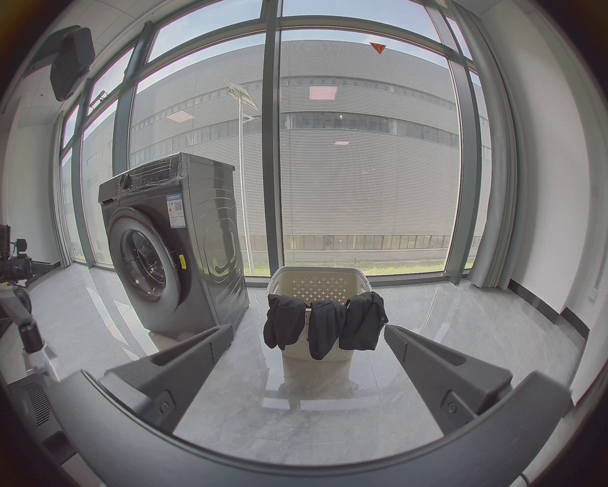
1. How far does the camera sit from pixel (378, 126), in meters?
Roughly 0.890 meters.
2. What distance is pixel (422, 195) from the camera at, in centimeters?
Estimated at 102.5 centimeters.
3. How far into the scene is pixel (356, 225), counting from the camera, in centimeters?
Close to 111.1 centimeters.
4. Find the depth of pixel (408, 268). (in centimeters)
Its depth is about 120.7 centimeters.
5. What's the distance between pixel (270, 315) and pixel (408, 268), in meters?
The distance is about 1.188 meters.
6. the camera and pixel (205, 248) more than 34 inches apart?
no
